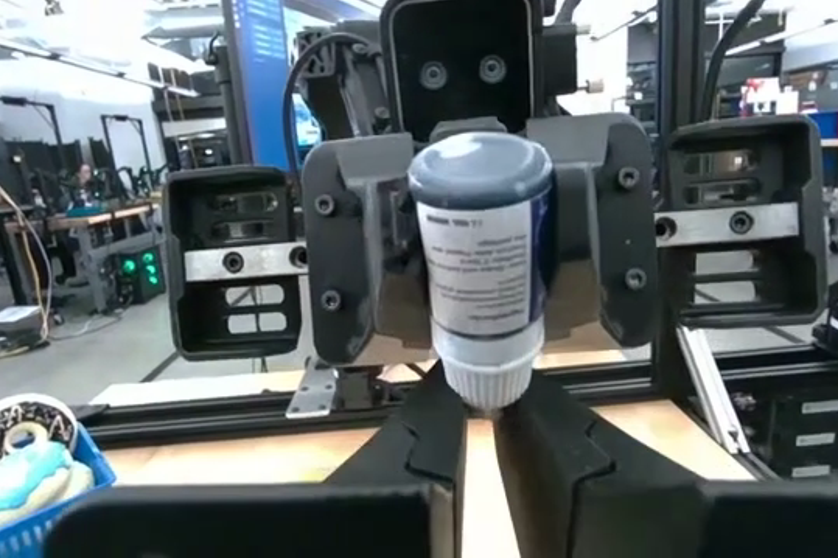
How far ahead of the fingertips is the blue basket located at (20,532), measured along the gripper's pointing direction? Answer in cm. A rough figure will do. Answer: Approximately 18 cm.
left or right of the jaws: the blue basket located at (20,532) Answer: Left.
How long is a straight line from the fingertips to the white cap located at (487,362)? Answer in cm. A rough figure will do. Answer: Approximately 3 cm.
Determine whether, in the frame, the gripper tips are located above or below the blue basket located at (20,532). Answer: Above.
